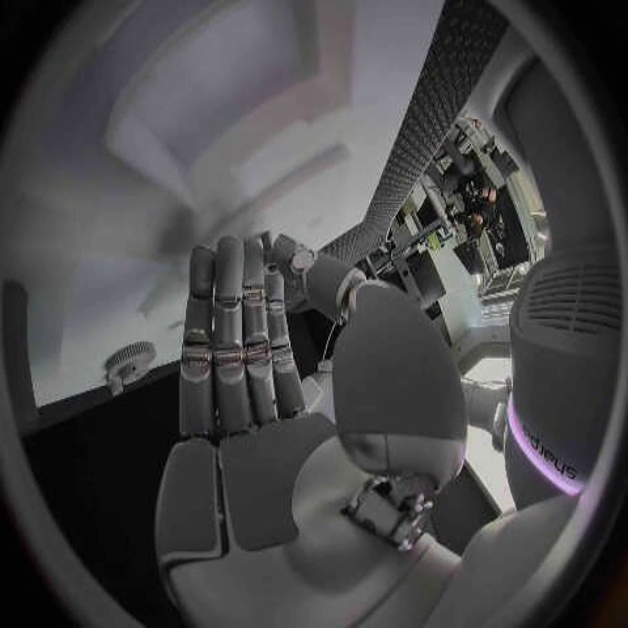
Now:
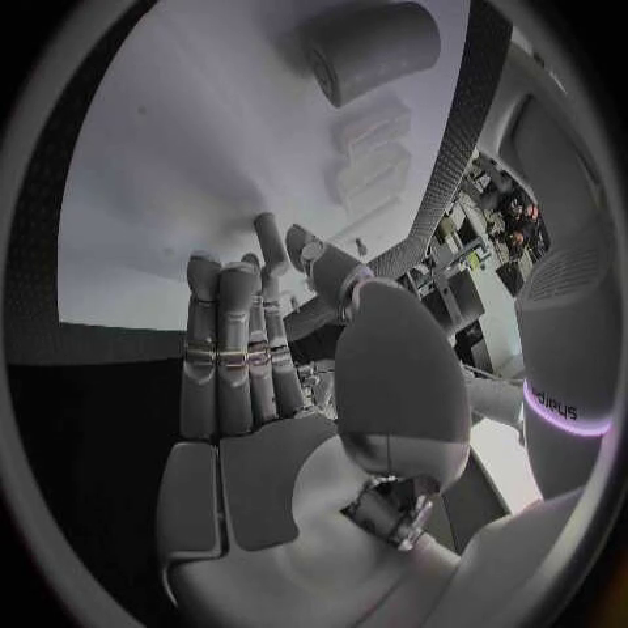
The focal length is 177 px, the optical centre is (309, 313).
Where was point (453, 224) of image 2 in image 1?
[413, 203]
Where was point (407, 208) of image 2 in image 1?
[364, 175]
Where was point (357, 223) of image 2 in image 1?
[257, 205]
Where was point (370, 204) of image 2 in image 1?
[276, 161]
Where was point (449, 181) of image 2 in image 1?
[430, 140]
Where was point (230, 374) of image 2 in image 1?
moved
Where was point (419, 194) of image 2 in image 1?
[385, 149]
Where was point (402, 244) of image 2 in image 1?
[357, 229]
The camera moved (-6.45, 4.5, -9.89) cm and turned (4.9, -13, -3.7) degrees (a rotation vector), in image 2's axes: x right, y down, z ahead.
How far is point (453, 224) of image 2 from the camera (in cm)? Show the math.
Same point in image 1: (413, 203)
Lens distortion: too large to triangulate
Depth by eye ≈ 115.4 cm
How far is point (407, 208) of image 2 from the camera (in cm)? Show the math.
Same point in image 1: (364, 175)
Lens distortion: too large to triangulate
Depth by eye ≈ 22.1 cm
